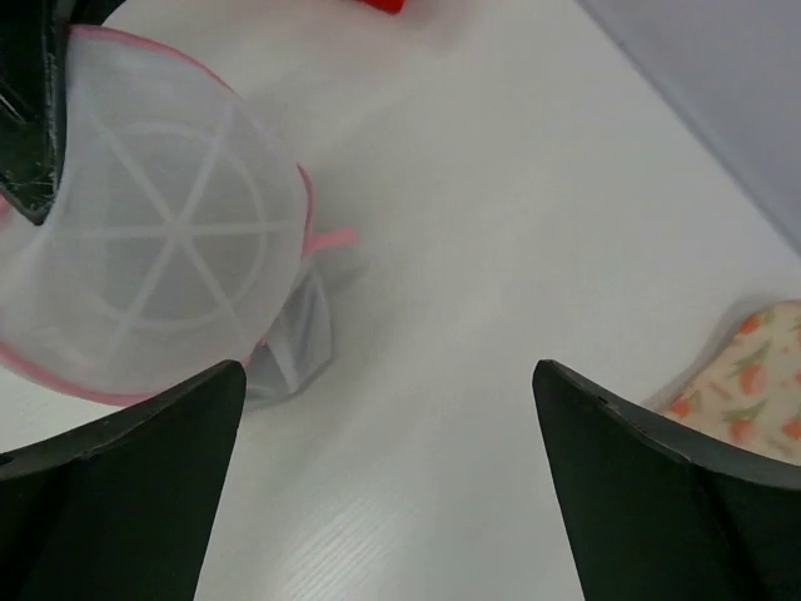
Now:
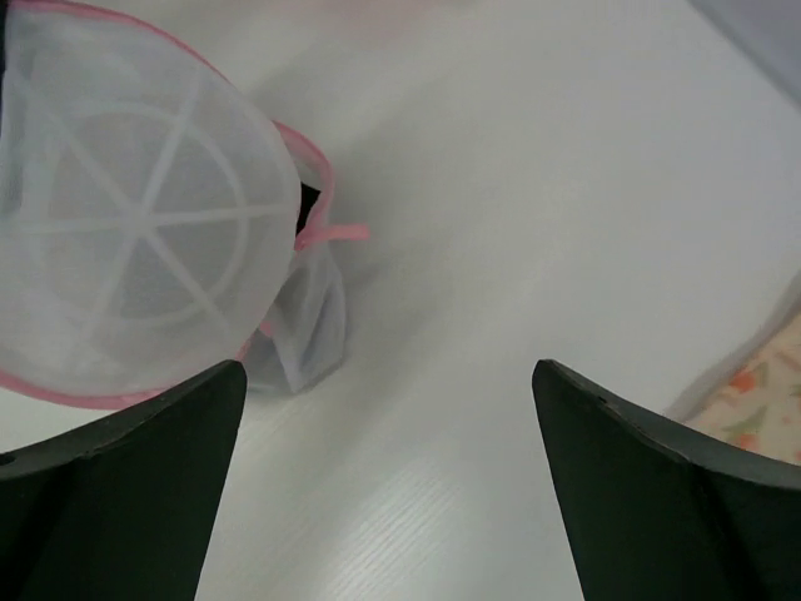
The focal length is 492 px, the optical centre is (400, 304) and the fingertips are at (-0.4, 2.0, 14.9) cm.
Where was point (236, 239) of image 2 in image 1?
[257, 251]
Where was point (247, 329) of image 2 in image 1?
[257, 334]
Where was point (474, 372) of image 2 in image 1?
[448, 378]
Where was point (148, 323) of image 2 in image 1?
[176, 325]
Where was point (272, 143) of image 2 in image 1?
[286, 166]
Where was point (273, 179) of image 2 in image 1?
[288, 198]
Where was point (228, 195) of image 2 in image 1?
[252, 211]
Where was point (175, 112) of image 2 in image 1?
[212, 135]
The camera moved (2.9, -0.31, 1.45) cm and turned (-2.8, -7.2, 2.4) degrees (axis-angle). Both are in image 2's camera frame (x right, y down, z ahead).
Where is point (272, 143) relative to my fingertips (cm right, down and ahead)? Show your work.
Match in image 1: (286, 166)
Lens distortion: small
Corrected for the turn = (286, 166) rotated by (2.8, 7.2, -2.4) degrees = (342, 147)
Parallax in x = 342 - 272 = 70 px
Pixels from centre = 342 - 400 = -58 px
Depth = (focal length · move right - pixels from centre · move ahead) / parallax = (492 · 2.9 - (-58) · 1.45) / 70 = (1426.8 - (-84.1)) / 70 = 1510.9 / 70 = 21.6 cm
Right of the camera = (x - centre x) · depth / focal length = (272 - 400) · 21.6 / 492 = -5.6 cm
Down from the camera = (y - centre y) · depth / focal length = (143 - 304) · 21.6 / 492 = -7.1 cm
Offset = (right, down, depth) - fingertips = (-5.6, -7.1, 21.6) - (-0.4, 2.0, 14.9) = (-5.2, -9.1, 6.7) cm
Is that point where the fingertips would close? no
